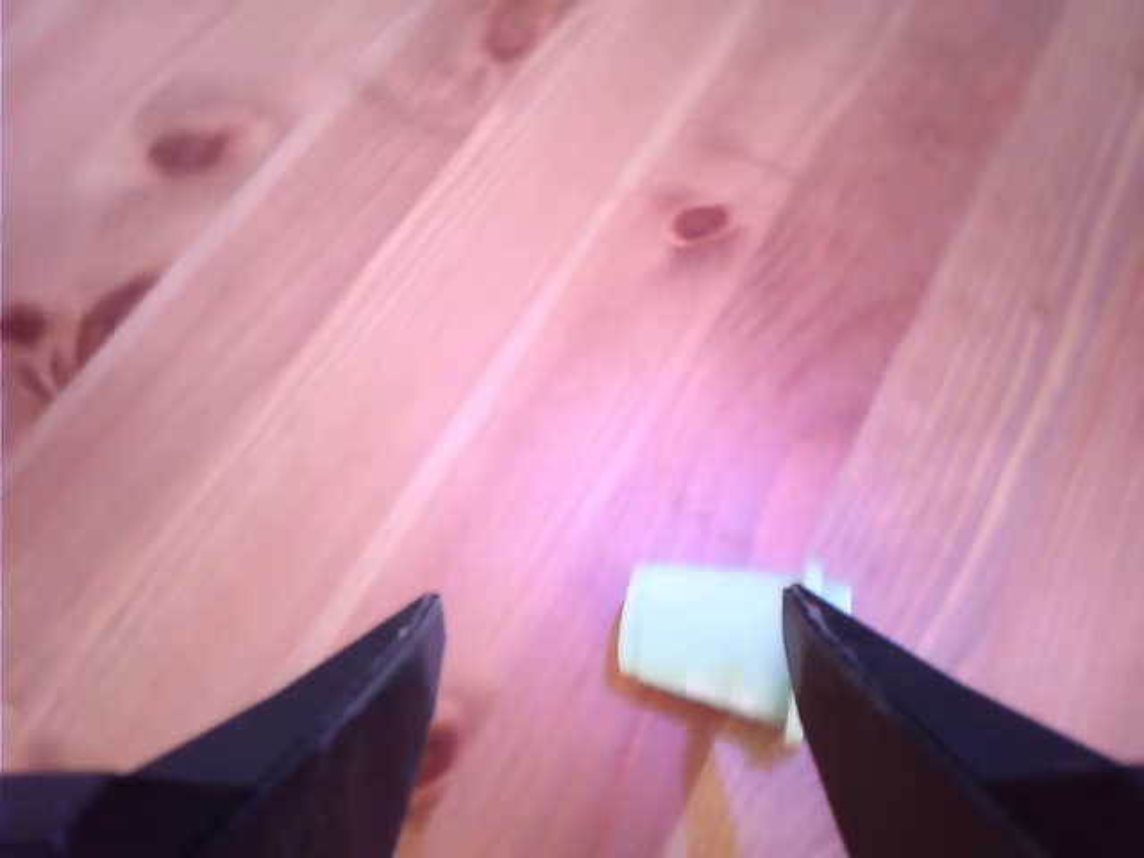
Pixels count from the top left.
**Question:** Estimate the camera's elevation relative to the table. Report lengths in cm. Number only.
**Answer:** 19.0

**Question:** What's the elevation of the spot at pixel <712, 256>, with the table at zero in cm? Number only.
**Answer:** 0.0

